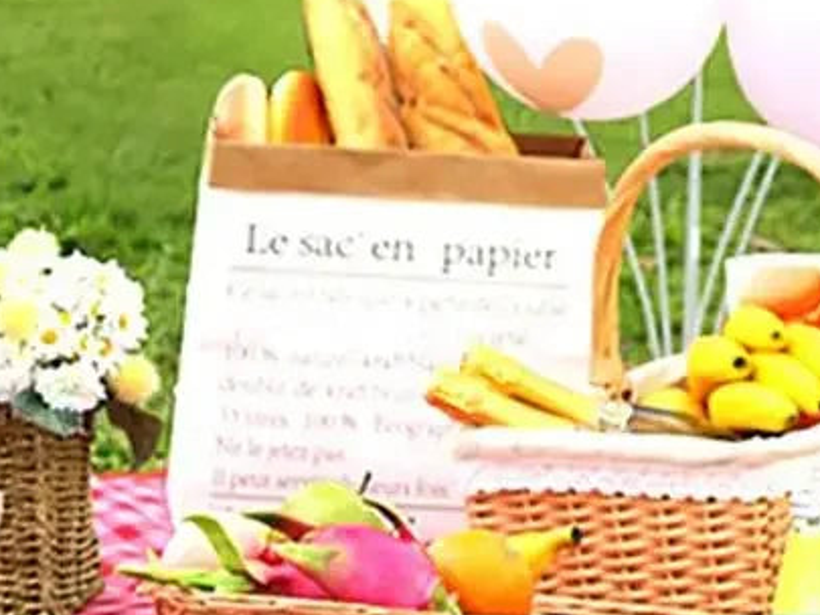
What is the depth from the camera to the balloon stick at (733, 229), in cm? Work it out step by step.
Edge pixels: (765, 160), (703, 322)
Physical size across the view: about 25.8 cm
Size in pixels = sqrt((765 - 703)^2 + (322 - 160)^2) = 173 px
Focal length: about 3710 px
Depth = focal length * physical size / size in pixels = 3710 * 25.8 / 173 = 553.3 cm
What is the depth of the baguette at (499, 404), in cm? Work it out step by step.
Edge pixels: (442, 371), (578, 425)
Physical size across the view: about 14.4 cm
Size in pixels = sqrt((578 - 442)^2 + (425 - 371)^2) = 146 px
Depth = focal length * physical size / size in pixels = 3710 * 14.4 / 146 = 365.9 cm
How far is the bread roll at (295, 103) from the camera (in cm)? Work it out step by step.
Edge pixels: (299, 69), (299, 146)
Physical size across the view: about 8.2 cm
Size in pixels = 146 - 69 = 77 px
Depth = focal length * physical size / size in pixels = 3710 * 8.2 / 77 = 395.1 cm
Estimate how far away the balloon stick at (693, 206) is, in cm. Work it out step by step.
Edge pixels: (693, 80), (693, 340)
Physical size across the view: about 29.3 cm
Size in pixels = 340 - 80 = 260 px
Depth = focal length * physical size / size in pixels = 3710 * 29.3 / 260 = 418.1 cm
